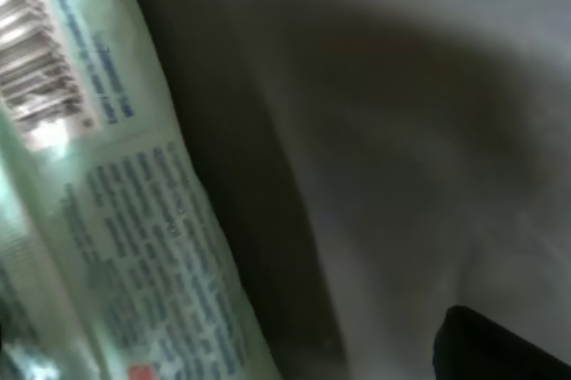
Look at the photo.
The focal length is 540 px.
**Check the wrist cam and decide if the hand goes up or down to aim at the pale green packet at (64, 171).**
up

**The pale green packet at (64, 171) right of the gripper? (yes/no)**
no

**How far from the camera would you say the pale green packet at (64, 171) is? Roughly is fine.**
8 centimeters

